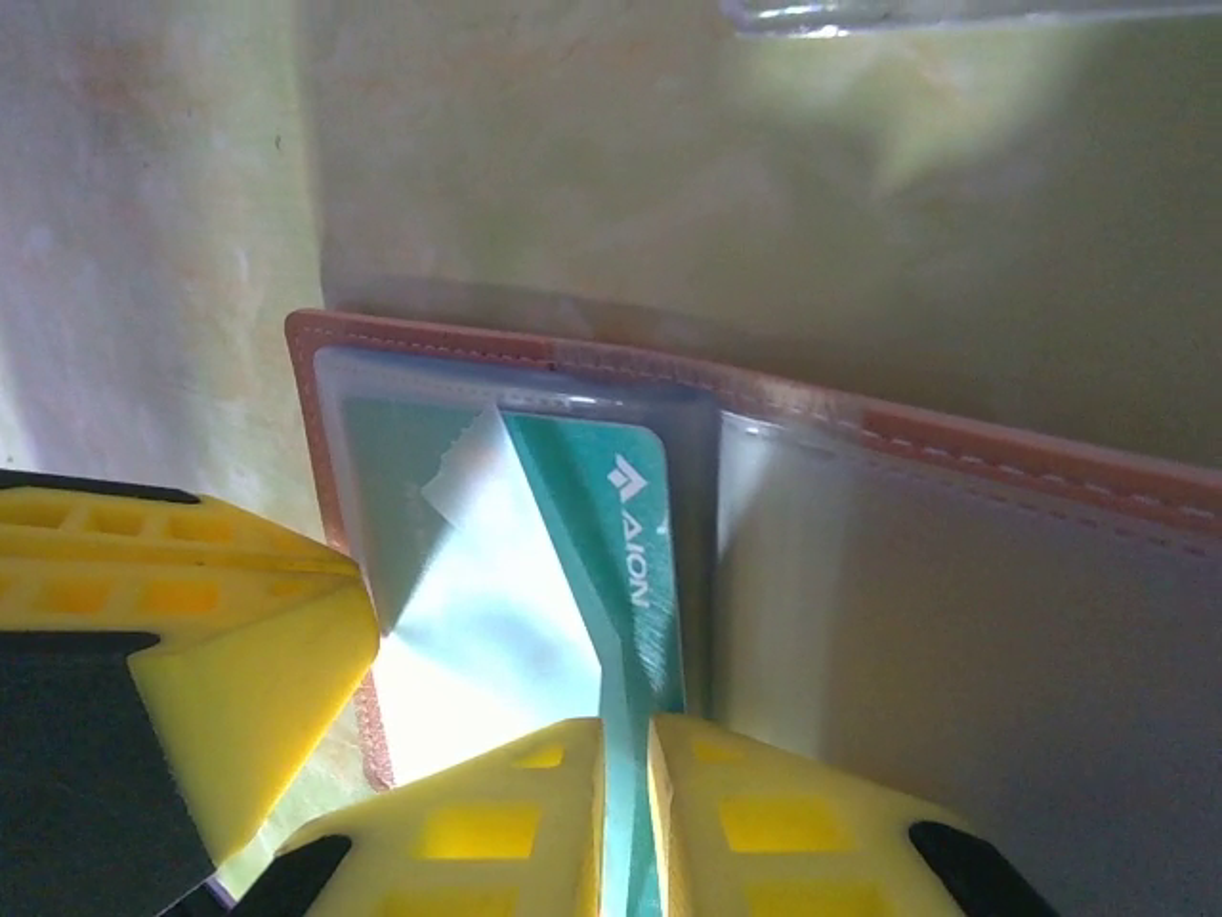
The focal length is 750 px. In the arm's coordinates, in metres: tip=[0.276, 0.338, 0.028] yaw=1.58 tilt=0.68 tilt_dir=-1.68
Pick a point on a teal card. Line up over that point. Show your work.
Teal card: pixel (615, 512)
Going straight down, the gripper lands at: (668, 715)
Error right in the image ≈ -0.007 m
Error up in the image ≈ 0.028 m
Image right, in the arm's axes = (cos(yaw), sin(yaw)) = (cos(1.58), sin(1.58)) = (-0.009, 1.000)
Image up, in the arm's axes = (-sin(yaw), cos(yaw)) = (-1.000, -0.009)
Move = error right × image right + error up × image up = -0.007 × (-0.009, 1.000) + 0.028 × (-1.000, -0.009) = (-0.028, -0.007) m
Goal = tip + move = (0.276, 0.338) + (-0.028, -0.007) = (0.248, 0.331) m
Distance to move = √((-0.028)² + (-0.007)²) = 0.029 m
Lined up before the move (within 0.02 m)? 0.029 ≥ 0.02, so no
